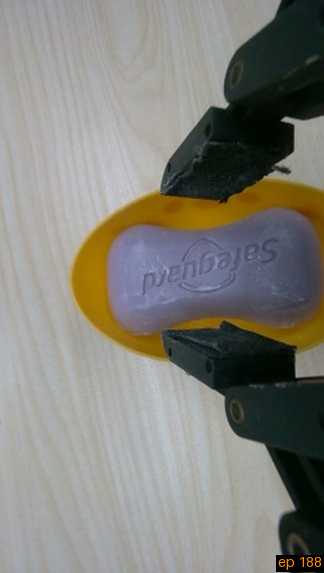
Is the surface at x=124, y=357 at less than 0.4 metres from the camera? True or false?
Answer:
True.
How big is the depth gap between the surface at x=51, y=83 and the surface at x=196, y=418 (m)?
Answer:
0.037 metres.
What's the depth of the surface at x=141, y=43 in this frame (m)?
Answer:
0.195 metres.
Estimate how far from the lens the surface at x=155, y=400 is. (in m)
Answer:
0.172 metres.
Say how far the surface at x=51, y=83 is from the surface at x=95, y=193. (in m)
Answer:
0.090 metres.
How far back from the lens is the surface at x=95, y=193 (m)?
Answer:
0.190 metres.
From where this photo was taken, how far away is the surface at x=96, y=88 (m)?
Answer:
0.198 metres.
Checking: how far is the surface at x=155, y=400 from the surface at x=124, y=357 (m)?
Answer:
0.031 metres.
